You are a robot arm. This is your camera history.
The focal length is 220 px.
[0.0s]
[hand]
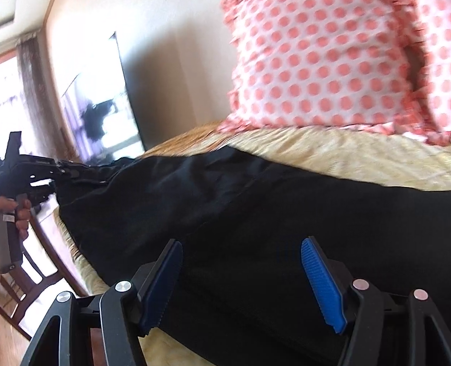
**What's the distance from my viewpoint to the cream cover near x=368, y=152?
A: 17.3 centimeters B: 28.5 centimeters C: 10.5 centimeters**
B: 28.5 centimeters

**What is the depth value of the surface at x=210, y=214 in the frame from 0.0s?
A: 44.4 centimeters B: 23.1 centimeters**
B: 23.1 centimeters

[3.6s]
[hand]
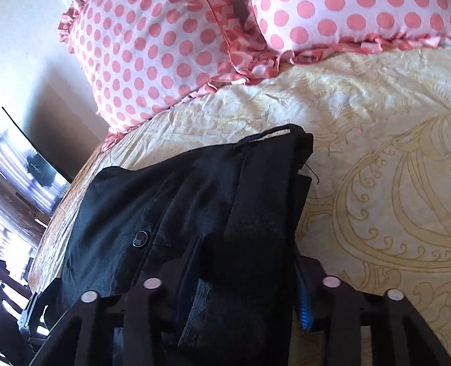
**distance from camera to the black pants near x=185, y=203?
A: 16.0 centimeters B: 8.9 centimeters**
A: 16.0 centimeters

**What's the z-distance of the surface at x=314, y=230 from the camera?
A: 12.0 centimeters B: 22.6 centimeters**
A: 12.0 centimeters

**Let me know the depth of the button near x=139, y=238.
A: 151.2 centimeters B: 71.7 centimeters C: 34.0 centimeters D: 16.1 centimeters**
D: 16.1 centimeters

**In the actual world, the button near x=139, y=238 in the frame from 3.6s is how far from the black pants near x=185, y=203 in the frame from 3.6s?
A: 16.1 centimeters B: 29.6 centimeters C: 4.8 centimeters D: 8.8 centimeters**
C: 4.8 centimeters

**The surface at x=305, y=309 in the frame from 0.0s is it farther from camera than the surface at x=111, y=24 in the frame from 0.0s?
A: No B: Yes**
A: No

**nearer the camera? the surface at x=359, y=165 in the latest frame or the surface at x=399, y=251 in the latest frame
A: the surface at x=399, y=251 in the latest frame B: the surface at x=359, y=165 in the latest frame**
A: the surface at x=399, y=251 in the latest frame

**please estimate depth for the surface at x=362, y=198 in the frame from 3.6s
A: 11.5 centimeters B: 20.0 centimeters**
A: 11.5 centimeters

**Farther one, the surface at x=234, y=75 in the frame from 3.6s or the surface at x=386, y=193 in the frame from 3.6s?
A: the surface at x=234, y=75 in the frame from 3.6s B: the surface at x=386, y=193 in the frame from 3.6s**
A: the surface at x=234, y=75 in the frame from 3.6s

